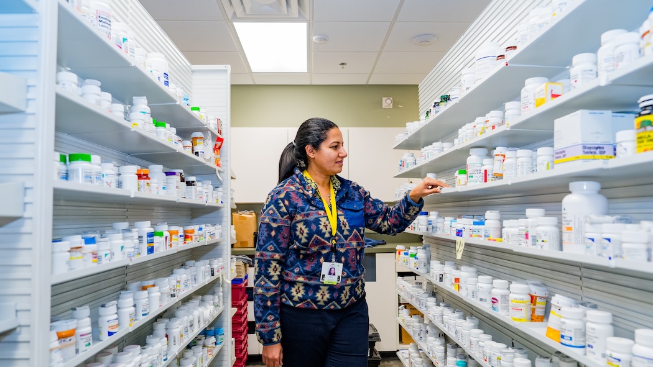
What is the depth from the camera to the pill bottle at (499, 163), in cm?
199.3
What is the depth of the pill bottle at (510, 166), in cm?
188.0
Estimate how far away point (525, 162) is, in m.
1.784
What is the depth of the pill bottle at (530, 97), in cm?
173.6
